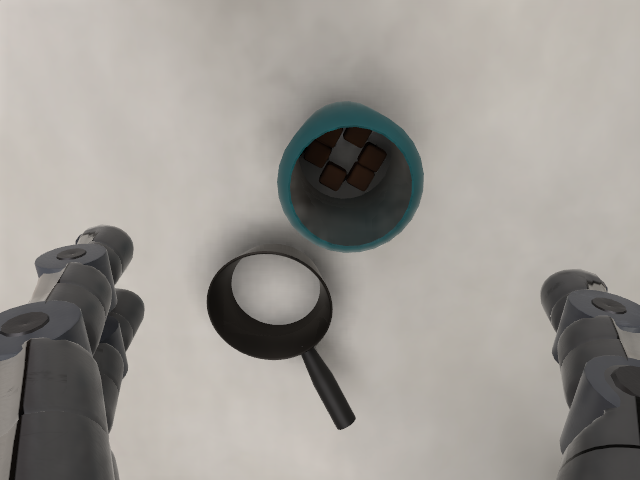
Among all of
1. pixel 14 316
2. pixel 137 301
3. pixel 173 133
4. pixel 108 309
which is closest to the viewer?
pixel 14 316

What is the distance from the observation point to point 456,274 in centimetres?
39.0

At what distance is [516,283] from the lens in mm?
391

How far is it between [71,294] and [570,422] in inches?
4.24

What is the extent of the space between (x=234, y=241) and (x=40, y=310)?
312 millimetres

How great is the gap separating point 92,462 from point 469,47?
0.357 m

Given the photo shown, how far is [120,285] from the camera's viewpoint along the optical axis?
408 millimetres

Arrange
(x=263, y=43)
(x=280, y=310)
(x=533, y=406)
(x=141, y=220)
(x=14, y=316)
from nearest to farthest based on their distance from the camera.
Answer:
(x=14, y=316) → (x=263, y=43) → (x=141, y=220) → (x=280, y=310) → (x=533, y=406)

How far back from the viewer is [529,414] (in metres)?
0.455

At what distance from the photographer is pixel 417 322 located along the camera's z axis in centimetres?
41.3

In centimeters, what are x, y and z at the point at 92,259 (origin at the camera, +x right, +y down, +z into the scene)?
(-5.8, 0.5, 9.7)

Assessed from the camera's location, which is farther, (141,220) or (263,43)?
(141,220)

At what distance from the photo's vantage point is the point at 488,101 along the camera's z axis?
328mm

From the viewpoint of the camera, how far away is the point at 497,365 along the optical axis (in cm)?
43.0

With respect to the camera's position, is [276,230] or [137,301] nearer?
[137,301]

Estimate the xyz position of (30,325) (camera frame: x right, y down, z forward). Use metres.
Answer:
(-0.052, 0.015, 0.069)

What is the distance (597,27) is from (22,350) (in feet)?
1.339

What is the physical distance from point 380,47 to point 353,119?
0.460 ft

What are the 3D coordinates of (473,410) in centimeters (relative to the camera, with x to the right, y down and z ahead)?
(18.3, 20.3, 45.6)

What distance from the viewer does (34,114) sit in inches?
13.55

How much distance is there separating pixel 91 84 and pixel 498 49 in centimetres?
34.6

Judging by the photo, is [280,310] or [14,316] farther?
[280,310]

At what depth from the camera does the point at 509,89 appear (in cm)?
32.4
